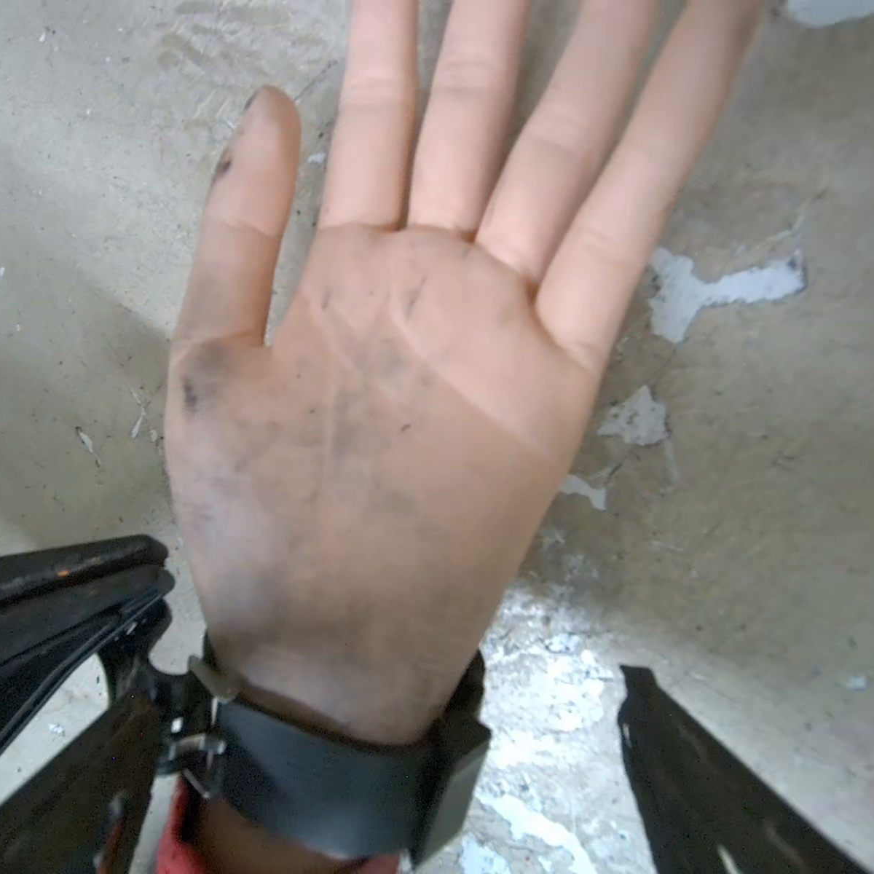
Find: distance between gripper tips and the black watch. In millimetres, please. Digits only.
=> 15
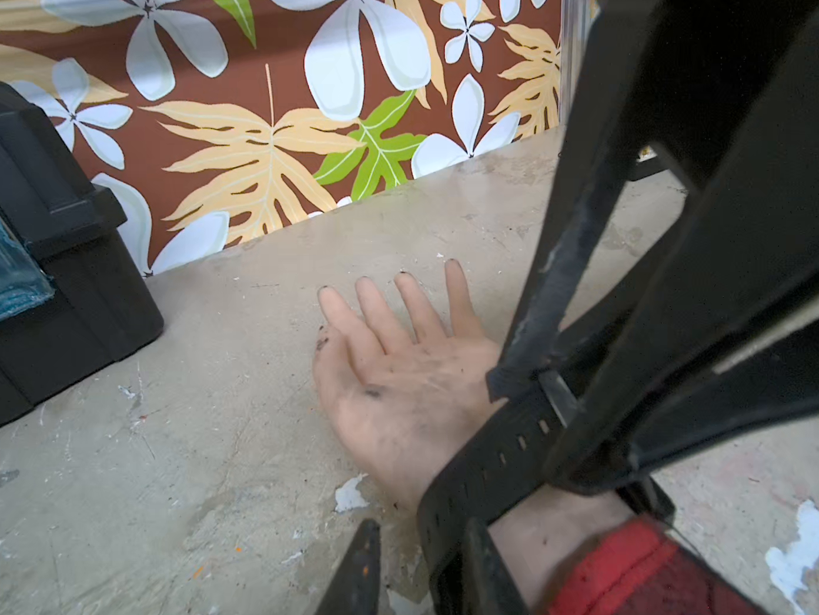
Find: distance between gripper tips and the sleeve. In millimetres, please. Digits only.
=> 48
